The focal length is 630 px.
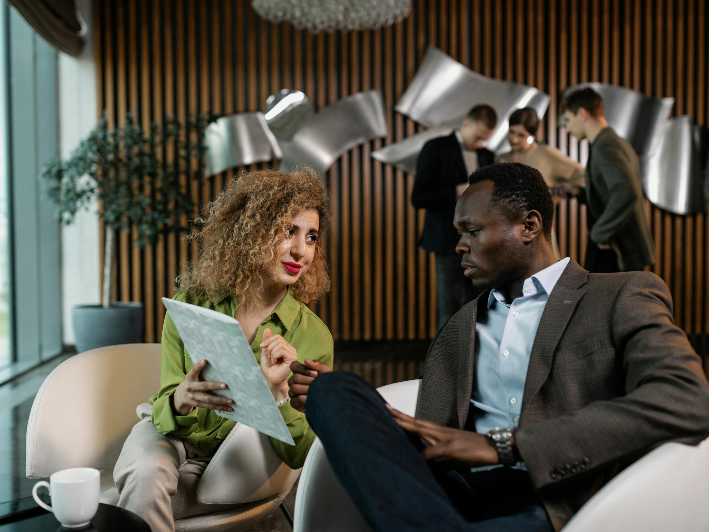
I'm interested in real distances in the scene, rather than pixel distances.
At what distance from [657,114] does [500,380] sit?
217 inches

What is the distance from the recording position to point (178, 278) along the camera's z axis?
79.6 inches

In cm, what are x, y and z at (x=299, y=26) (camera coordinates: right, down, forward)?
(-46, -200, 527)

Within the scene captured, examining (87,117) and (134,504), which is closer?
(134,504)

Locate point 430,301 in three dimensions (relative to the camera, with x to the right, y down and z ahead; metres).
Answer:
(0.75, 0.35, 6.21)

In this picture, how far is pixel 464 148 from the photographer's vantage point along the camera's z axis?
4.41m

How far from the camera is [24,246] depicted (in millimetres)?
5296

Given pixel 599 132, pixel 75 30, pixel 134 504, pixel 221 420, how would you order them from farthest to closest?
pixel 75 30 > pixel 599 132 > pixel 221 420 > pixel 134 504

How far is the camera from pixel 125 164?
5.00m

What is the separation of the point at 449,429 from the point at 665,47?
6.14 metres

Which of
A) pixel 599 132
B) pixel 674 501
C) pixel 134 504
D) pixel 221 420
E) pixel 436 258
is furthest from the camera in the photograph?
pixel 436 258

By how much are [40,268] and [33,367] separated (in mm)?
887

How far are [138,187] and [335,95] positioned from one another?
82.1 inches

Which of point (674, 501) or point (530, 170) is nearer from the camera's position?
point (674, 501)

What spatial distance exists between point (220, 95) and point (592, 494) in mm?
5370

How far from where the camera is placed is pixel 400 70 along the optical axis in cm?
607

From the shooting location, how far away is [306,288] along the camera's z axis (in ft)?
6.61

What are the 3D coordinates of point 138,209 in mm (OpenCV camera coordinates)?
(-1703, -447, 4993)

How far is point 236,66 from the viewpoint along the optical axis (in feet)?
19.6

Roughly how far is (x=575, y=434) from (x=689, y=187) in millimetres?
5821

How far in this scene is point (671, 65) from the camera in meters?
6.15

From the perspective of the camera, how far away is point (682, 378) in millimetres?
1184

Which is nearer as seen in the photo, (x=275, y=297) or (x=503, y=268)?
(x=503, y=268)
